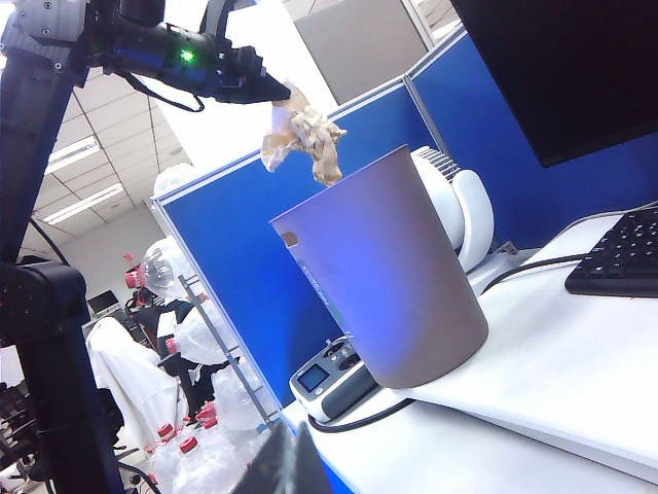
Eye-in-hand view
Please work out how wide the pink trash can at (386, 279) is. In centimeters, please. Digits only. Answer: 16.8
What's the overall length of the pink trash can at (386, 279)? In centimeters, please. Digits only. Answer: 25.2
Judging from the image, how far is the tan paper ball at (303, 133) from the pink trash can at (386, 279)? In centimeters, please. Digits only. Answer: 20.2
